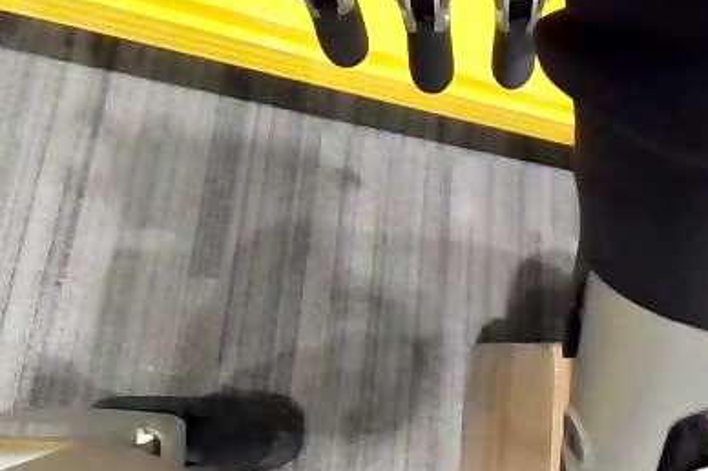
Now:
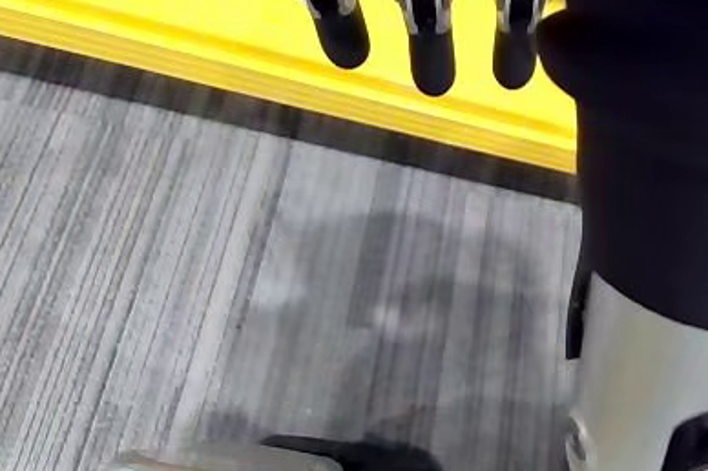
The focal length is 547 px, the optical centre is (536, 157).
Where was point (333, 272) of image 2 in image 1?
[169, 220]
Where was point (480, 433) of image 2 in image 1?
[344, 372]
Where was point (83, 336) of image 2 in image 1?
out of view
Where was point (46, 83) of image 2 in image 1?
out of view
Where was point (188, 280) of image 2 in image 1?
out of view
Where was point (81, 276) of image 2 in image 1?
out of view
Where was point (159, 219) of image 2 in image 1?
out of view
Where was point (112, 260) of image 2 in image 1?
out of view
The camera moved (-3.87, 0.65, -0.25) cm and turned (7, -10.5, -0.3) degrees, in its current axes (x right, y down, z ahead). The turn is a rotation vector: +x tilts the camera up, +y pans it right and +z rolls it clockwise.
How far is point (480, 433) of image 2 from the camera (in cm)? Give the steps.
In image 1: (344, 372)
Lens distortion: small
With the camera's turn undone = (344, 372) rotated by (-7, 10.5, 0.3) degrees = (442, 440)
Parallax in x = 442 - 480 = -38 px
Pixels from centre = 442 - 536 = -94 px
Depth = (focal length · move right - pixels from centre · move ahead) / parallax = (547 · (-3.87) - (-94) · (-0.25)) / (-38) = (-2116.89 - 23.5) / (-38) = -2140.39 / (-38) = 56.3 cm
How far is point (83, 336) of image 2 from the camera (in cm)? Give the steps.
In image 1: out of view, so can't triangulate
Estimated depth ≈ 50.7 cm
